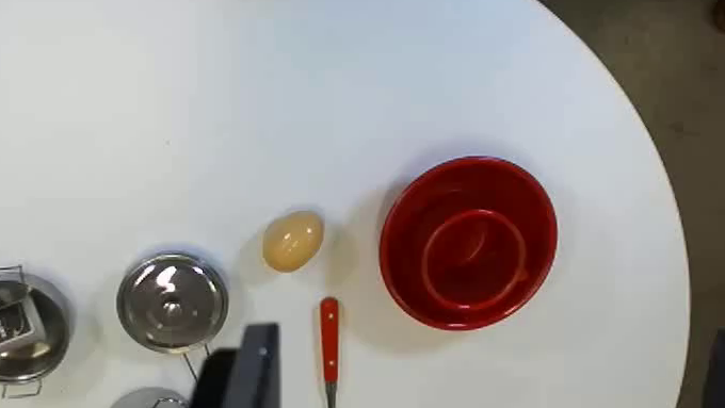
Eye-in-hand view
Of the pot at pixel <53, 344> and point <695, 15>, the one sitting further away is point <695, 15>.
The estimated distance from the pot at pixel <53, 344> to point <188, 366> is 0.123 m.
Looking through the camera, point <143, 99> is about 0.662 m away.
